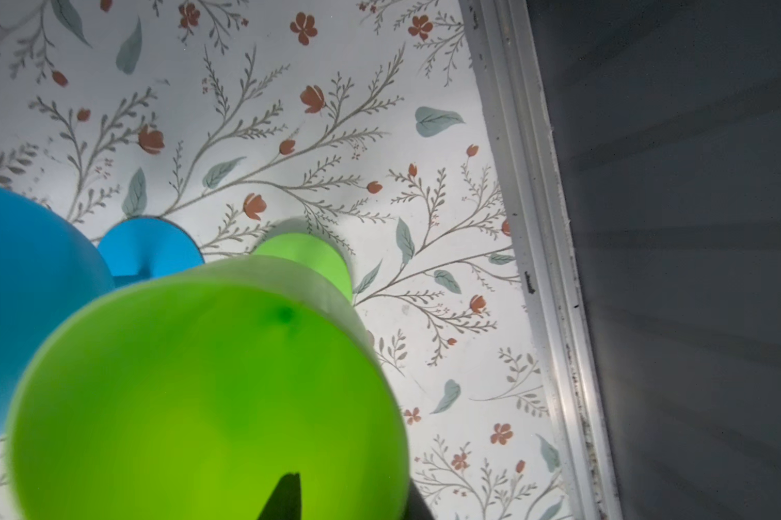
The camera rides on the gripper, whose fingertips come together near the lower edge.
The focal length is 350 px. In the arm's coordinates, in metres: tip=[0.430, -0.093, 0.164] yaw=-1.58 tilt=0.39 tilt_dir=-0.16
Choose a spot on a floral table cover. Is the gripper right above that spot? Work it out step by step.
Floral table cover: at (235, 116)
Going straight down, the gripper lands at: (342, 494)
Gap right in the image ≈ -0.059 m
Gap up in the image ≈ 0.147 m
Image right, in the arm's axes = (cos(yaw), sin(yaw)) = (cos(-1.58), sin(-1.58)) = (-0.009, -1.000)
Image up, in the arm's axes = (-sin(yaw), cos(yaw)) = (1.000, -0.009)
Move = gap right * image right + gap up * image up = -0.059 * (-0.009, -1.000) + 0.147 * (1.000, -0.009) = (0.148, 0.058) m
Goal = tip + move = (0.430, -0.093) + (0.148, 0.058) = (0.578, -0.035) m
Distance to move = sqrt(0.148^2 + 0.058^2) = 0.159 m
Lined up (within 0.02 m)? 0.159 >= 0.02, so no
